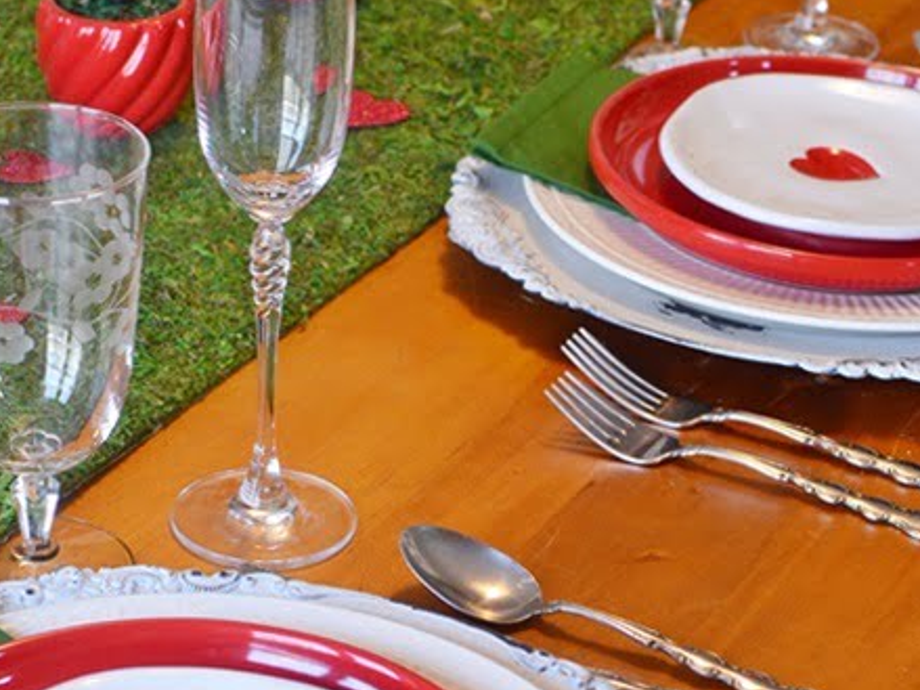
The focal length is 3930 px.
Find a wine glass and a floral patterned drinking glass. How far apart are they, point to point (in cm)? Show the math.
Wine glass: pixel (271, 160), depth ~ 135.5 cm
Floral patterned drinking glass: pixel (34, 294), depth ~ 125.4 cm
Offset in the image plane ~ 8.7 cm
Depth offset = 135.5 - 125.4 = 10.1 cm
Distance = sqrt(offset in the image plane**2 + depth offset**2) = sqrt(8.7**2 + 10.1**2) = 13.3 cm
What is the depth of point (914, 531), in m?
1.390
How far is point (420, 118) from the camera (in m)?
1.718
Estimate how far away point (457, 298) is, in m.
1.556
